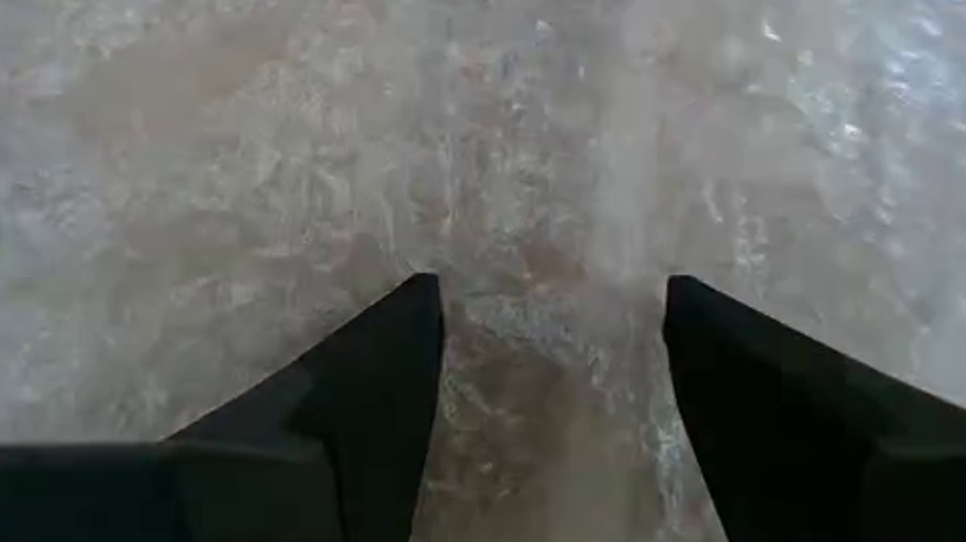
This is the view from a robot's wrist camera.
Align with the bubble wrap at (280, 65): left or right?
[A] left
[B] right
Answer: [A] left
